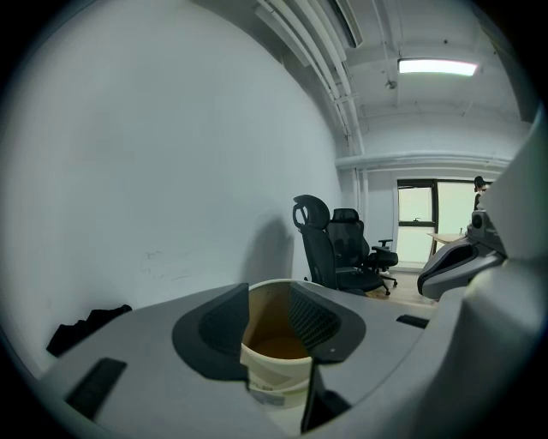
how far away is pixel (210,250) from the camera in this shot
Around 0.466 metres.
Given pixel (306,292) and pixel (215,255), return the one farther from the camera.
Pixel (215,255).
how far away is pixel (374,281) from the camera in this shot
Around 1.006 metres.
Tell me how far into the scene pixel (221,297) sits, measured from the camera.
Around 0.079 metres.
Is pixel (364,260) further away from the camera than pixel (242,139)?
Yes.
